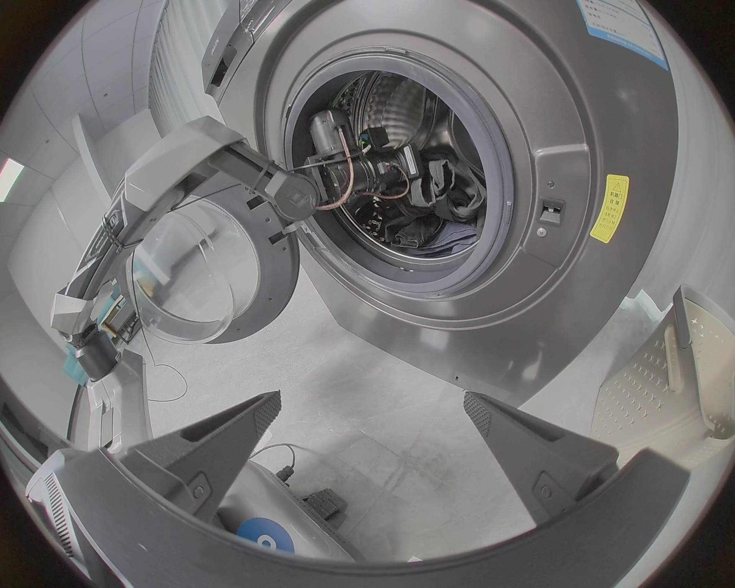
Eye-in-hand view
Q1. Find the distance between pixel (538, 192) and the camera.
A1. Maybe 11.7 centimetres.

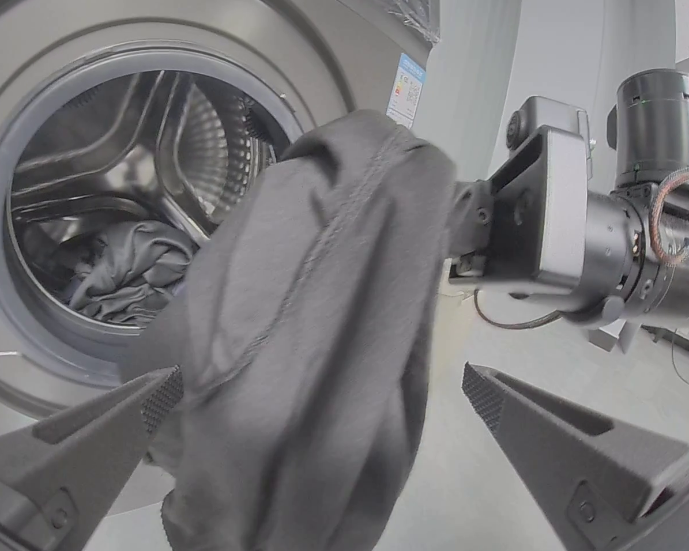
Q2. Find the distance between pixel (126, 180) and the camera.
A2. Maybe 38.9 centimetres.

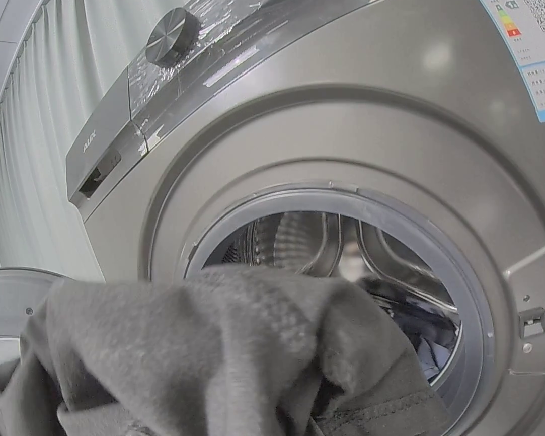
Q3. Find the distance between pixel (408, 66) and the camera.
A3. Maybe 15.5 centimetres.

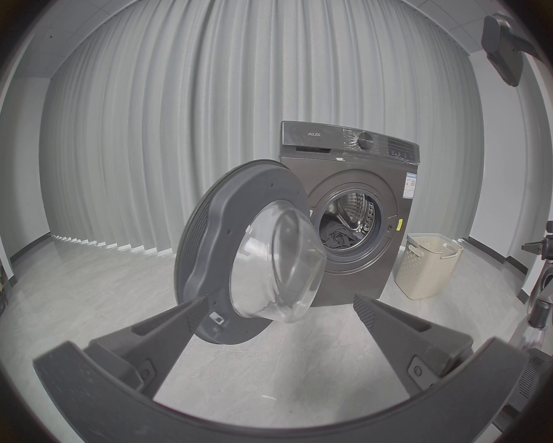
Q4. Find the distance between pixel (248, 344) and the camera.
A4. Maybe 55.4 centimetres.

